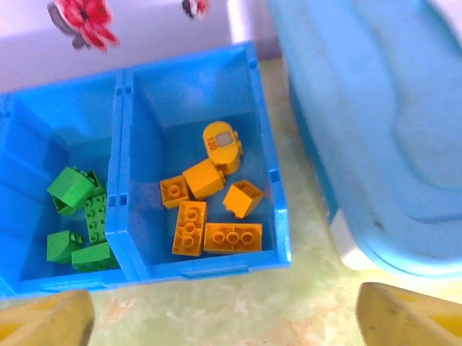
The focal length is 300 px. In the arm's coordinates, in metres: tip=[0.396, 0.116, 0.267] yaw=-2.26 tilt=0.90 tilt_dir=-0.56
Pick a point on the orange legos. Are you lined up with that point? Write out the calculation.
Orange legos: at (191, 223)
Where the gripper would land if lowered straight down: (265, 321)
Offset right in the picture ≈ -0.075 m
Offset up in the picture ≈ 0.107 m
Picture right, in the arm's axes = (cos(yaw), sin(yaw)) = (cos(-2.26), sin(-2.26)) = (-0.636, -0.772)
Picture up, in the arm's axes = (-sin(yaw), cos(yaw)) = (0.772, -0.636)
Move = offset right × picture right + offset up × picture up = -0.075 × (-0.636, -0.772) + 0.107 × (0.772, -0.636) = (0.130, -0.010) m
Goal = tip + move = (0.396, 0.116) + (0.130, -0.010) = (0.526, 0.106) m
Length of the move = √(0.130² + (-0.010)²) = 0.130 m
Lined up (within 0.02 m)? 0.130 ≥ 0.02, so no
